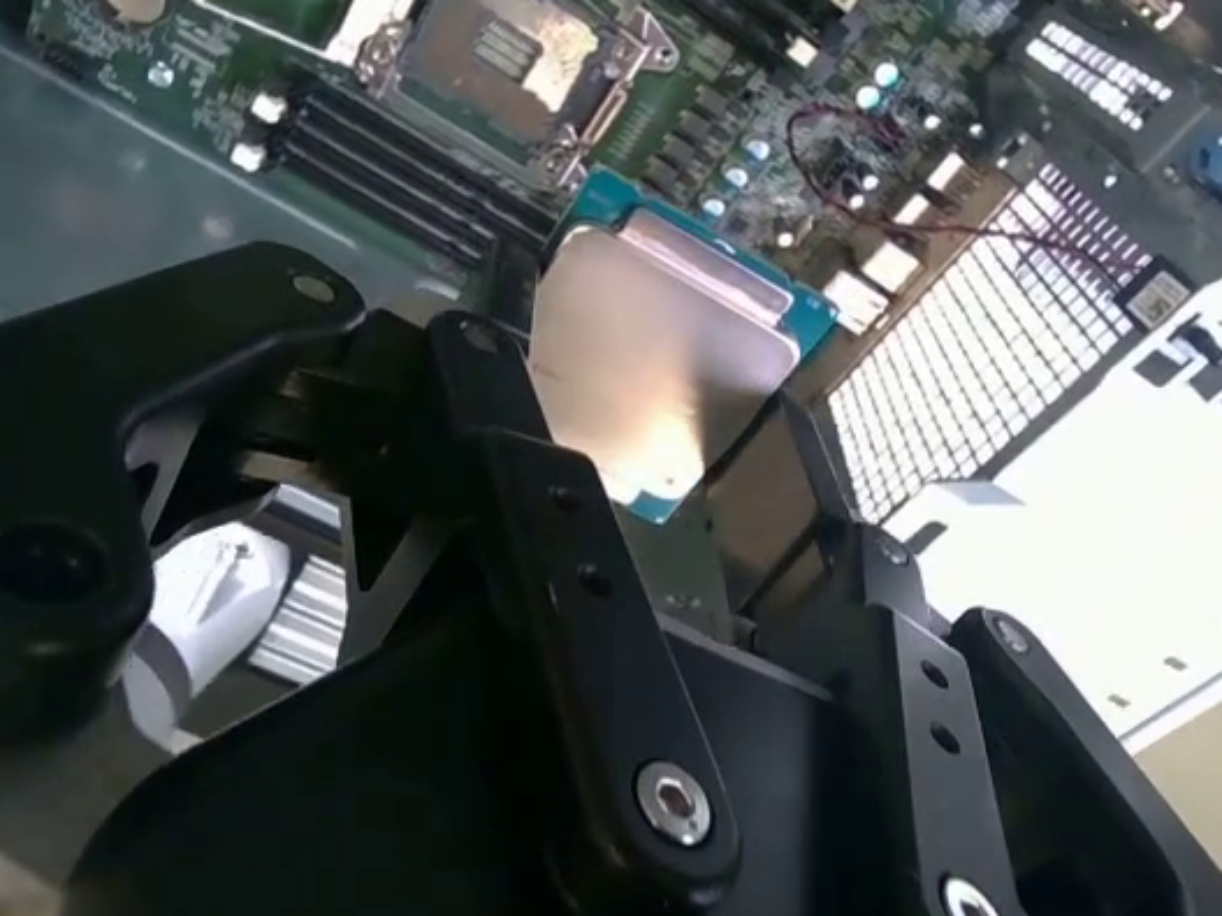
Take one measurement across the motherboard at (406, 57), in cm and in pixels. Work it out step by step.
Actual size ≈ 32.8 cm
Edges: (52, 57), (998, 57)
Size in pixels = 998 − 52 = 946 px
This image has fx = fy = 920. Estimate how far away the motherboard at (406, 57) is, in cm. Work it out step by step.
Depth = focal length × actual size / size in pixels = 920 × 32.8 / 946 = 31.9 cm
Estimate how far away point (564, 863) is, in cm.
6.0
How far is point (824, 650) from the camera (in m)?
0.104
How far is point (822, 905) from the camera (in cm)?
6.7
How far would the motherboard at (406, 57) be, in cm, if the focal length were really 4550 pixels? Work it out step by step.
Depth = focal length × actual size / size in pixels = 4550 × 32.8 / 946 = 157.8 cm
